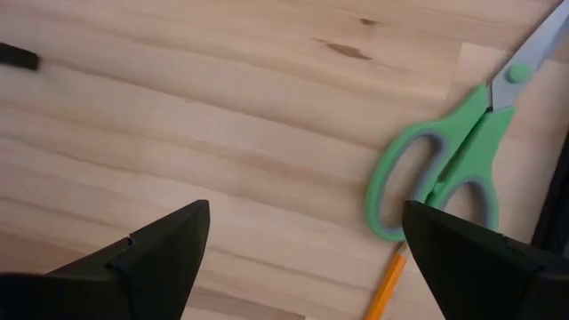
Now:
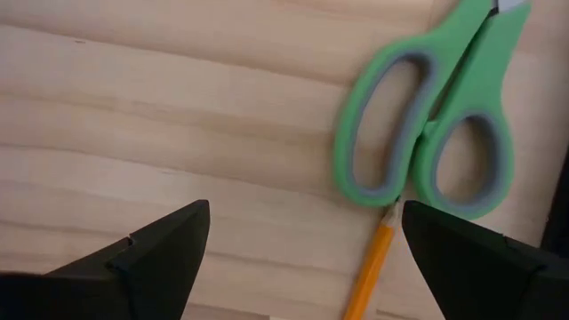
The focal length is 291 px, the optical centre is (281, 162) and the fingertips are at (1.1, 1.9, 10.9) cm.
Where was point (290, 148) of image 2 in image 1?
[328, 191]
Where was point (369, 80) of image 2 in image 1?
[396, 150]
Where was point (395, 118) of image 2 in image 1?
[413, 176]
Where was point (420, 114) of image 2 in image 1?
[432, 176]
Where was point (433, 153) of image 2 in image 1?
[440, 204]
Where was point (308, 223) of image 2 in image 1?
[340, 248]
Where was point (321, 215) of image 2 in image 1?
[350, 243]
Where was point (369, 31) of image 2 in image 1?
[396, 113]
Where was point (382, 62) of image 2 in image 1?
[407, 138]
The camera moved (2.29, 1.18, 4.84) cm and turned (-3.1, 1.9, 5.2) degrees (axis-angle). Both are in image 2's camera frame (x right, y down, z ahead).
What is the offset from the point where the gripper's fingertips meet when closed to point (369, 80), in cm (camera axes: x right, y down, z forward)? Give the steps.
In image 1: (396, 150)
Lens distortion: small
With the camera's turn undone = (396, 150) rotated by (3.1, -1.9, -5.2) degrees = (383, 125)
Disparity in y = 125 - 80 = 45 px
Pixels from centre = 125 - 162 = -37 px
Depth = (focal length × move down - pixels from centre × move ahead) / disparity = (291 × 1.18 - (-37) × 4.84) / 45 = (343.38 - (-179.08)) / 45 = 522.46 / 45 = 11.6 cm
Right of the camera = (x - centre x) × depth / focal length = (369 - 281) × 11.6 / 291 = 3.5 cm
Down from the camera = (y - centre y) × depth / focal length = (80 - 162) × 11.6 / 291 = -3.3 cm
Offset = (right, down, depth) - fingertips = (3.5, -3.3, 11.6) - (1.1, 1.9, 10.9) = (2.4, -5.2, 0.7) cm
Between the fingers? no
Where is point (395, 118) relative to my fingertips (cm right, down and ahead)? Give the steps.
In image 1: (413, 176)
Lens distortion: small
With the camera's turn undone = (413, 176) rotated by (3.1, -1.9, -5.2) degrees = (402, 149)
Disparity in y = 149 - 118 = 31 px
Pixels from centre = 149 - 162 = -13 px
Depth = (focal length × move down - pixels from centre × move ahead) / disparity = (291 × 1.18 - (-13) × 4.84) / 31 = (343.38 - (-62.92)) / 31 = 406.3 / 31 = 13.1 cm
Right of the camera = (x - centre x) × depth / focal length = (395 - 281) × 13.1 / 291 = 5.1 cm
Down from the camera = (y - centre y) × depth / focal length = (118 - 162) × 13.1 / 291 = -2.0 cm
Offset = (right, down, depth) - fingertips = (5.1, -2.0, 13.1) - (1.1, 1.9, 10.9) = (4.0, -3.9, 2.2) cm
Between the fingers? no
